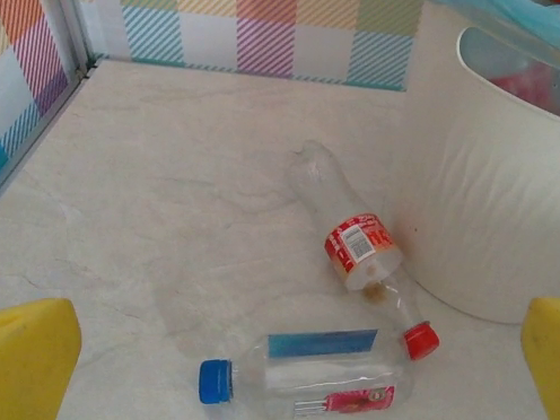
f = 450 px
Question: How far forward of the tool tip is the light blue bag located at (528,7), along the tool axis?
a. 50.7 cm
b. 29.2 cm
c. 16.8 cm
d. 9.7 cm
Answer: c. 16.8 cm

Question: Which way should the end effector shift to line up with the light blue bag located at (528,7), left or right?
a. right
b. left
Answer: a. right

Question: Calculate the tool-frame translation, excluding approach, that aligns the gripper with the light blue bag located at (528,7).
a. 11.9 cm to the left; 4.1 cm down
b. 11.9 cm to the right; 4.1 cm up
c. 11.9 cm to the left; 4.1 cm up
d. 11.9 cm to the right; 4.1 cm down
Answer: b. 11.9 cm to the right; 4.1 cm up

